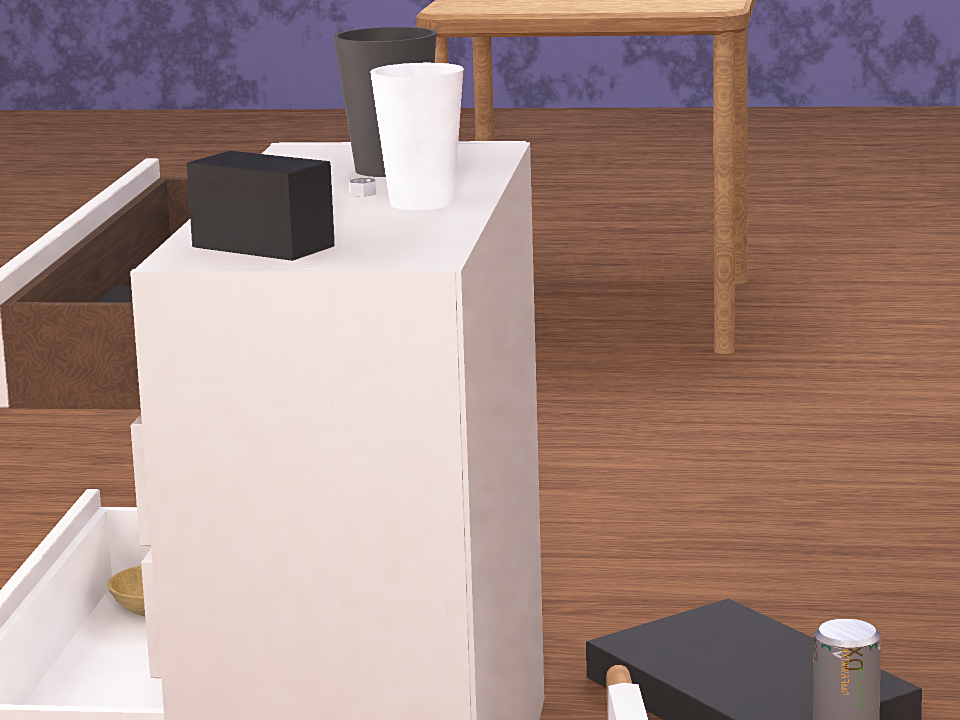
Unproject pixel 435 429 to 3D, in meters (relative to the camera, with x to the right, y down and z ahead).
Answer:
(-0.029, 0.046, 1.521)

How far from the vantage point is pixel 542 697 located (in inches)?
80.14

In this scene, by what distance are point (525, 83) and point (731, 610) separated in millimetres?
2947

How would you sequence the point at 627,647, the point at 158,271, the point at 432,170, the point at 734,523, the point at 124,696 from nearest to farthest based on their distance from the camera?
the point at 158,271
the point at 432,170
the point at 124,696
the point at 627,647
the point at 734,523

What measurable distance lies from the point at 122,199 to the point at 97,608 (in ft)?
1.25

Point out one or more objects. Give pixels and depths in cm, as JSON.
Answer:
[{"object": "cup", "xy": [419, 131], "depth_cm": 165.1}, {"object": "nut", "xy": [362, 187], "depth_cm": 172.2}]

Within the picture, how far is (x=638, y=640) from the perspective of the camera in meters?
2.08

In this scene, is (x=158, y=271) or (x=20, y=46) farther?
(x=20, y=46)

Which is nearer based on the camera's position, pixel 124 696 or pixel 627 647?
pixel 124 696

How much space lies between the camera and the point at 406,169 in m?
1.66

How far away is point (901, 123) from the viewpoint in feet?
15.31

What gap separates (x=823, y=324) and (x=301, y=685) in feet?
5.79

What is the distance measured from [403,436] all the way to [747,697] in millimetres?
564

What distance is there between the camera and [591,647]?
207.6 centimetres

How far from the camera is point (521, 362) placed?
1.85m

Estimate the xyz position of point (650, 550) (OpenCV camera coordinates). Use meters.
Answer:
(0.178, 0.199, 2.397)

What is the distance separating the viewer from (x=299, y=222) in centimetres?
153.3

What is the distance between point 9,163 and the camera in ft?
14.94
